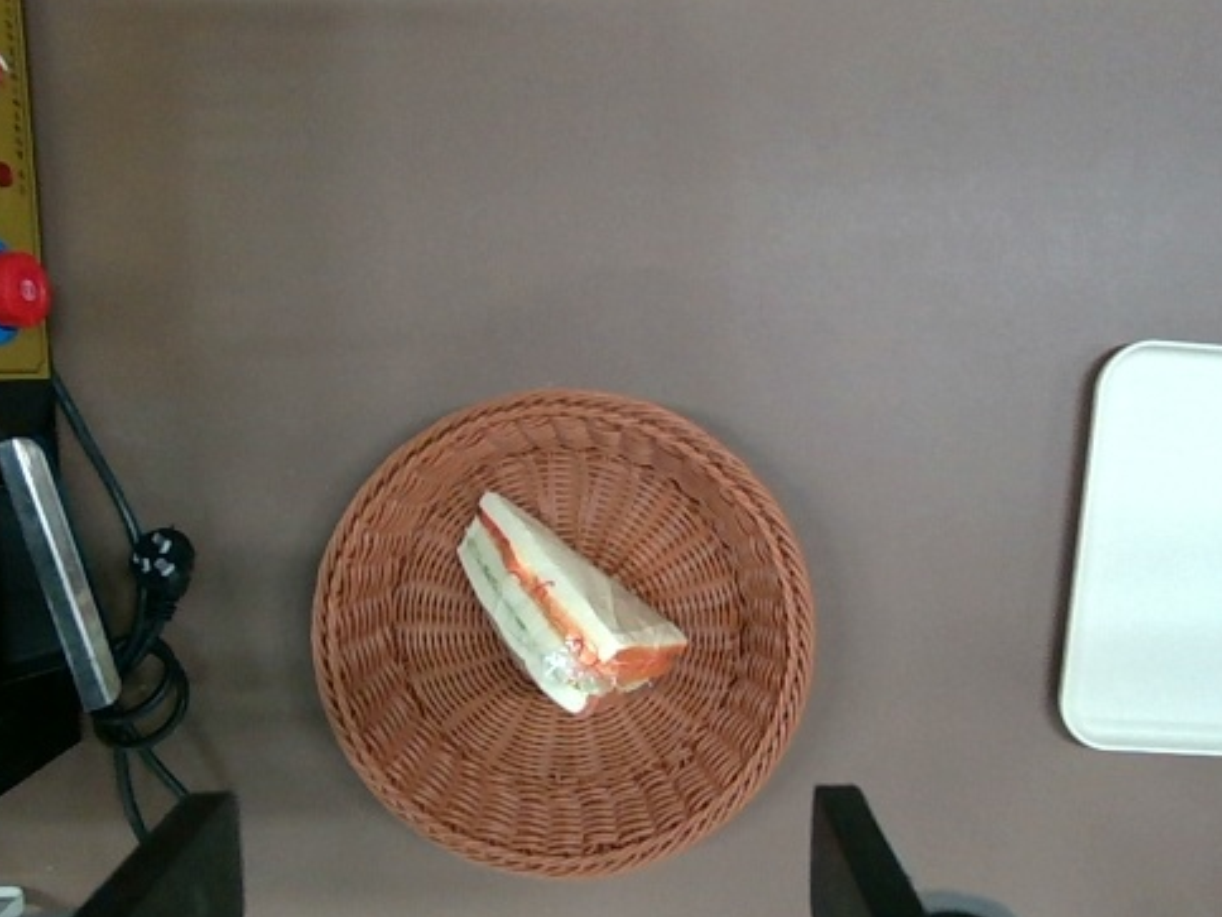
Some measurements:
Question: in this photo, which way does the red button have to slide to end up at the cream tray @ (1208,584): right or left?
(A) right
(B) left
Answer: (A)

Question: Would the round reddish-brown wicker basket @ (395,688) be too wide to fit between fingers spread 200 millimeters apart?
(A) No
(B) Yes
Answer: (B)

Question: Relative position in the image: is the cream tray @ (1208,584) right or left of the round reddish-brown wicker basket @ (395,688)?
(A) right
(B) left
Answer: (A)

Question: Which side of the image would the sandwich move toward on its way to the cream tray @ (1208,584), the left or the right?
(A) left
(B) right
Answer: (B)

